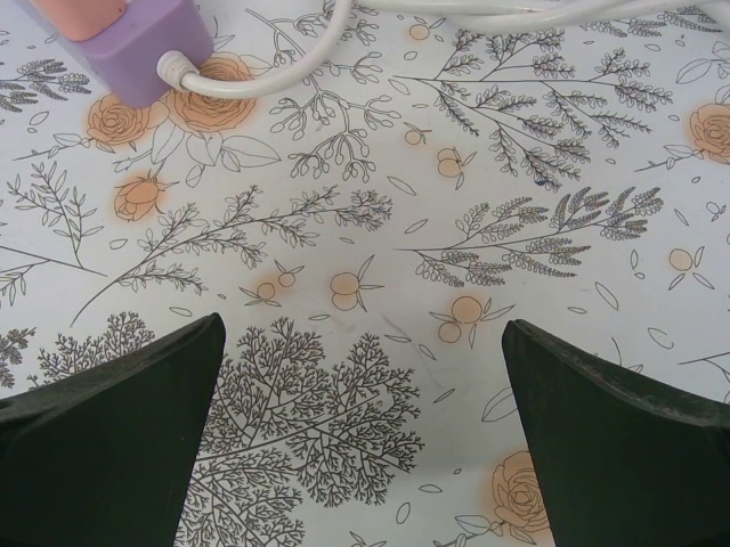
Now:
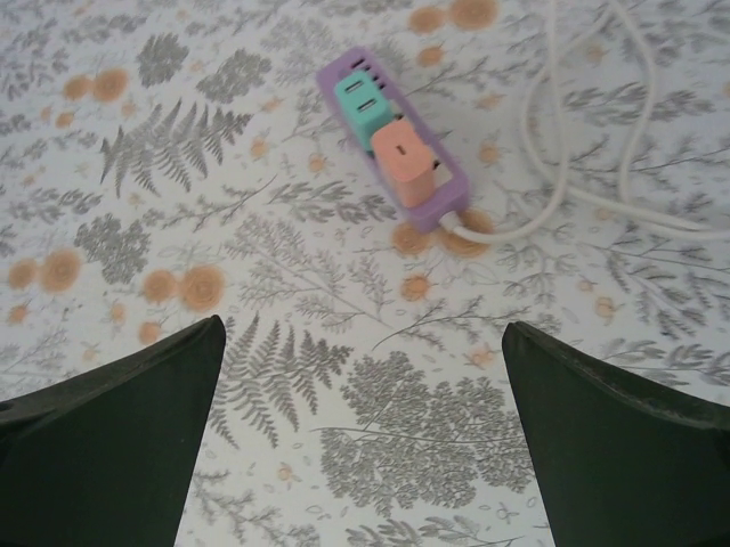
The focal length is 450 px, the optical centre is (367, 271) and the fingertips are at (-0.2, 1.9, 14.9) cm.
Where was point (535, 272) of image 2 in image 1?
[335, 133]
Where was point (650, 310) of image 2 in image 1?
[514, 153]
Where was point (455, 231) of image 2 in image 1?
[187, 85]
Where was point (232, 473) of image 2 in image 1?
out of view
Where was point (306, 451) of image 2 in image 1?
out of view
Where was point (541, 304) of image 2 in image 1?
[353, 179]
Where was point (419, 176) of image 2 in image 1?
out of view
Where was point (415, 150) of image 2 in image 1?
out of view
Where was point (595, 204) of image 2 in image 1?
[403, 11]
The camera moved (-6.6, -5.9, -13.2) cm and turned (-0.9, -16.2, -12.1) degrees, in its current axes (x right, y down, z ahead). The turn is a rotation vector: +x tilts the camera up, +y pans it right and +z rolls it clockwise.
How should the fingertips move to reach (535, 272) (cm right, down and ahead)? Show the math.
Same point in image 1: (335, 133)
Lens distortion: small
Corrected for the turn = (335, 133) rotated by (0.9, 16.2, 12.1) degrees = (495, 131)
Disparity in y = 131 - 272 = -141 px
Pixels from centre = 131 - 271 = -140 px
Depth = (focal length * move down - pixels from centre * move ahead) / disparity = (450 * (-5.9) - (-140) * (-13.2)) / (-141) = (-2655 - 1848) / (-141) = -4503 / (-141) = 31.9 cm
Right of the camera = (x - centre x) * depth / focal length = (535 - 367) * 31.9 / 450 = 11.9 cm
Down from the camera = (y - centre y) * depth / focal length = (272 - 271) * 31.9 / 450 = 0.1 cm
From the fingertips = (right, down, depth) - fingertips = (11.9, 0.1, 31.9) - (-0.2, 1.9, 14.9) = (12.1, -1.8, 17.0) cm
Would the fingertips close on that exact spot? no
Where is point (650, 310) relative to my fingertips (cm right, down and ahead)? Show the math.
Same point in image 1: (514, 153)
Lens distortion: small
Corrected for the turn = (514, 153) rotated by (0.9, 16.2, 12.1) degrees = (702, 180)
Disparity in y = 180 - 310 = -130 px
Pixels from centre = 180 - 271 = -91 px
Depth = (focal length * move down - pixels from centre * move ahead) / disparity = (450 * (-5.9) - (-91) * (-13.2)) / (-130) = (-2655 - 1201.2) / (-130) = -3856.2 / (-130) = 29.7 cm
Right of the camera ≈ 18.9 cm
Down from the camera ≈ 2.6 cm
From the fingertips = (right, down, depth) - fingertips = (18.9, 2.6, 29.7) - (-0.2, 1.9, 14.9) = (19.1, 0.7, 14.8) cm
Would the fingertips close on that exact spot? no
